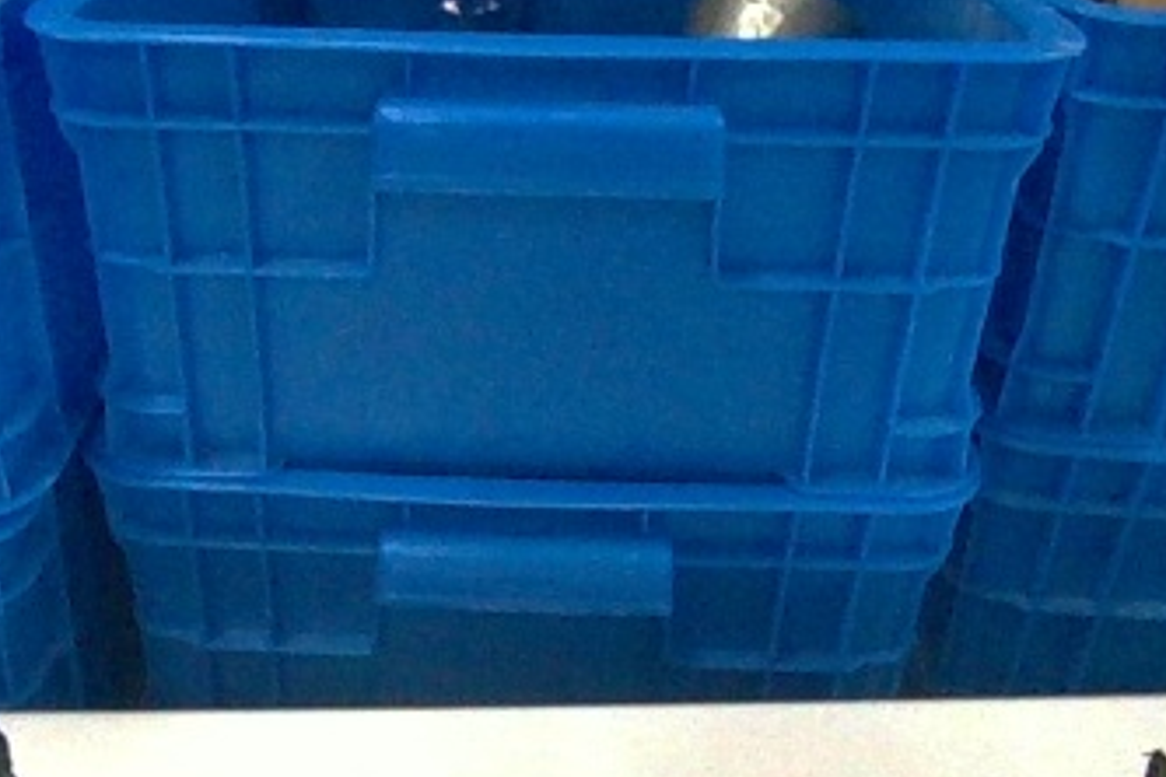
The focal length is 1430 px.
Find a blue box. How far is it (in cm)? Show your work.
Pixel: (607, 246)
Edge pixels: (71, 135), (1027, 162)
Apparent span = √((1027 - 71)² + (162 - 135)²) = 956 px
True span ≈ 29.1 cm
Distance from the camera = focal length · true span / apparent span = 1430 · 29.1 / 956 = 43.5 cm
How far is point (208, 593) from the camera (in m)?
0.52
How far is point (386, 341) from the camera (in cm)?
46.6
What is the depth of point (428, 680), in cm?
53.9
